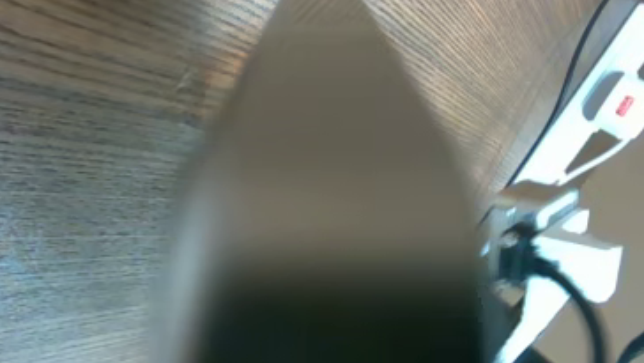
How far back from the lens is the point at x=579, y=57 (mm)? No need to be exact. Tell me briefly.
447 millimetres, roughly.
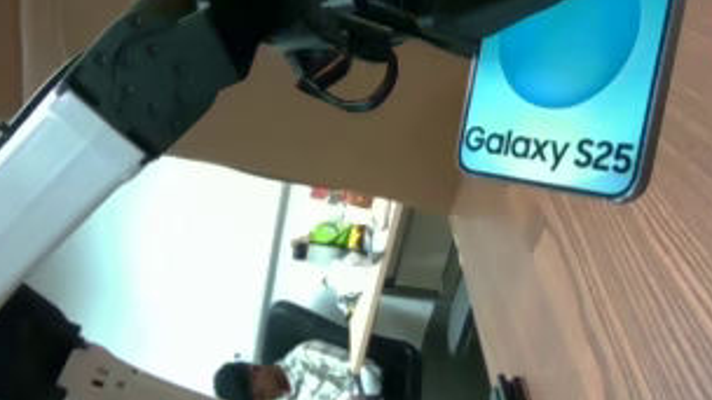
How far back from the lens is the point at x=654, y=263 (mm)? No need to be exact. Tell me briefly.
458 millimetres, roughly.
